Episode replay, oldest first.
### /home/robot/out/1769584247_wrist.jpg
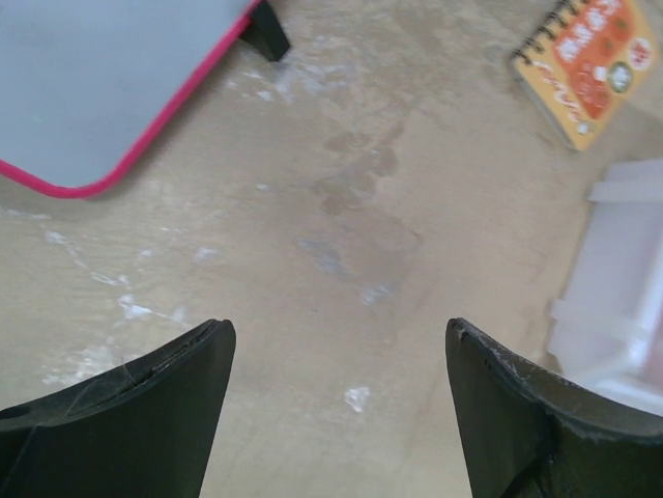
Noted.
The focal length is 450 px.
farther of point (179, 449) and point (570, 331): point (570, 331)
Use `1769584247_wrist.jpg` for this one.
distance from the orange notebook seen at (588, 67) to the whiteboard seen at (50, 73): 31.5 cm
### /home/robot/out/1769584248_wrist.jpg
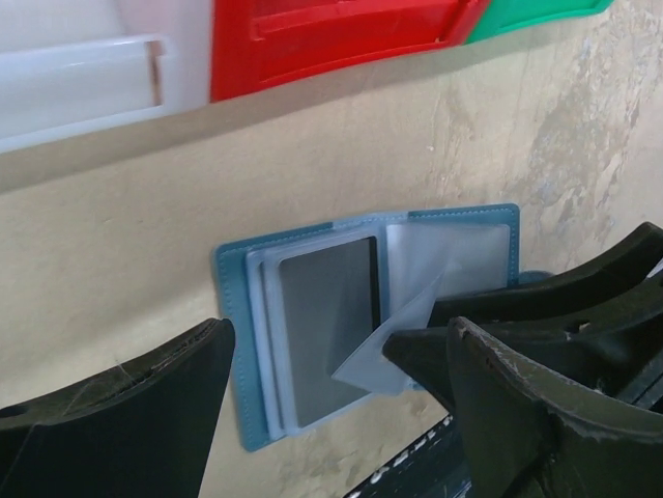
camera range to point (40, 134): 12.3 cm
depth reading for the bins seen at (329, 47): 15.4 cm
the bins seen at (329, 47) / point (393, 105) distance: 7.4 cm
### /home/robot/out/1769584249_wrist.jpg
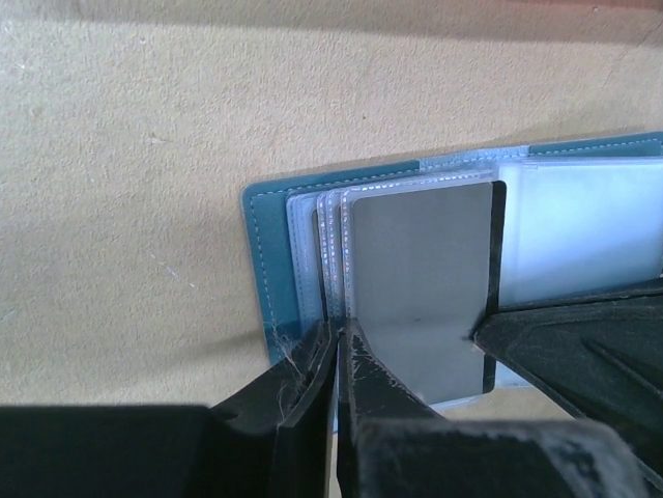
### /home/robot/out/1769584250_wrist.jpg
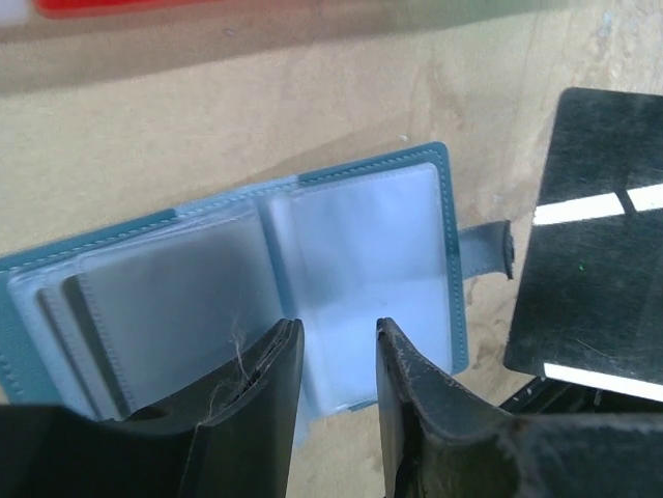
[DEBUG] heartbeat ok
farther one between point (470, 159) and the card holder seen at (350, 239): point (470, 159)
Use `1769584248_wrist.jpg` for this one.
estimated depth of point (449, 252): 24.6 cm
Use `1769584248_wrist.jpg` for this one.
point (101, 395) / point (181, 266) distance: 10.3 cm
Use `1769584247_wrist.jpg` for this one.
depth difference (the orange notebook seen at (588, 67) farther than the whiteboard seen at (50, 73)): 10.8 cm
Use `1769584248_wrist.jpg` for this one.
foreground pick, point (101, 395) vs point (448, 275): point (101, 395)
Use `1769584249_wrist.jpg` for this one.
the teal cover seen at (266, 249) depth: 14.4 cm
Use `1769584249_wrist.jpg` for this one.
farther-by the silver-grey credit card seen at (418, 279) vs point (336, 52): 2.5 cm
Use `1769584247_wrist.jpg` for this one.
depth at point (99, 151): 21.6 cm
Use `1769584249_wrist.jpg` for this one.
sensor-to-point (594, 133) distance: 16.8 cm
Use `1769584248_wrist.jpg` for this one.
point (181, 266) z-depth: 18.2 cm
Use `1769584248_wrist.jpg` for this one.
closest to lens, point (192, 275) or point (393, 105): point (192, 275)
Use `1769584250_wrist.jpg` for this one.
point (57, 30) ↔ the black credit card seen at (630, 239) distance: 16.3 cm
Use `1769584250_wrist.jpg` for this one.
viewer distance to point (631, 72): 26.8 cm
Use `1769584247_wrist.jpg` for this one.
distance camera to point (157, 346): 26.1 cm
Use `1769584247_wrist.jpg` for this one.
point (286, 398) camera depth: 28.0 cm
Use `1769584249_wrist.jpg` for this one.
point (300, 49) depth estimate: 12.6 cm
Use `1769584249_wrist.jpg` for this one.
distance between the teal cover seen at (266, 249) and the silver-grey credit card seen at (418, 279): 5.3 cm
